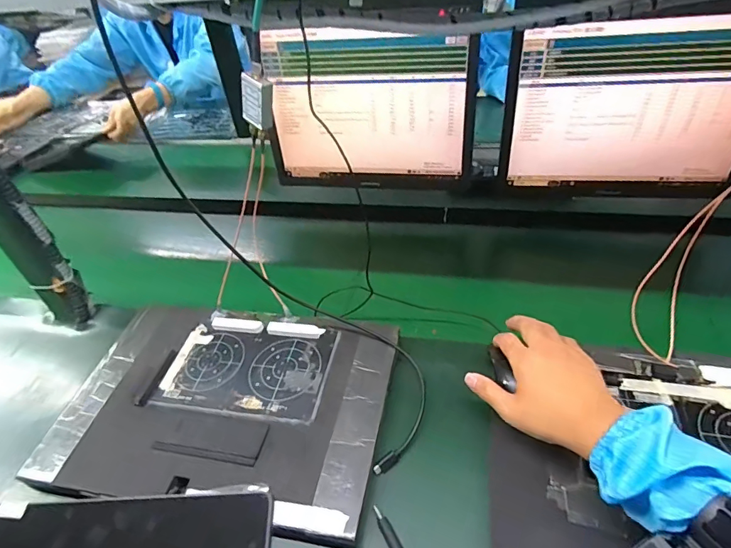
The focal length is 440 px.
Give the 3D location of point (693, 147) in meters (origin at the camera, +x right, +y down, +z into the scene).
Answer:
(0.497, -0.191, 0.654)

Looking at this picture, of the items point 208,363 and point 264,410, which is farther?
point 208,363

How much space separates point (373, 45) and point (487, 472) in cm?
60.5

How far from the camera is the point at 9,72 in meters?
1.804

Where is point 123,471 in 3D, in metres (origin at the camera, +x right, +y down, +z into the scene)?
(-0.257, 0.210, 0.467)

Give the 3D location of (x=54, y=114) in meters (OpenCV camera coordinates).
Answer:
(-0.987, -0.507, 1.419)

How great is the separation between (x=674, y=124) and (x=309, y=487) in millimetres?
704

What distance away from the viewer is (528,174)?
2.415 ft

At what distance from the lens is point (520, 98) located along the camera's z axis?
2.158ft

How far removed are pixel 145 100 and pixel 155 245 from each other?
40.0cm

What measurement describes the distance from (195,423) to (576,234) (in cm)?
68.1

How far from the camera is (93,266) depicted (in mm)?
1064

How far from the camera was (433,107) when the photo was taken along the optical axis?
712mm

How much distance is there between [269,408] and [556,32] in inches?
23.90

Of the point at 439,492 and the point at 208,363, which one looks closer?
the point at 439,492

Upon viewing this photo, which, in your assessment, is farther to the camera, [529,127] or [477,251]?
[477,251]

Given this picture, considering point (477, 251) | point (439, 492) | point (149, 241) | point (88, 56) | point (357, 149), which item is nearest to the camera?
point (439, 492)

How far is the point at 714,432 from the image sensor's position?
43.1cm

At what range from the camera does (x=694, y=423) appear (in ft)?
1.450

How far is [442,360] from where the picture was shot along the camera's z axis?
538 mm

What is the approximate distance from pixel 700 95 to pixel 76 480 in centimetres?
92.5

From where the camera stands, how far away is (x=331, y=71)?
2.282ft

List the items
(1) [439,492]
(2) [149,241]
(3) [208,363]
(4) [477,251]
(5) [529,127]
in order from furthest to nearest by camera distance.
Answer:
1. (2) [149,241]
2. (4) [477,251]
3. (5) [529,127]
4. (3) [208,363]
5. (1) [439,492]
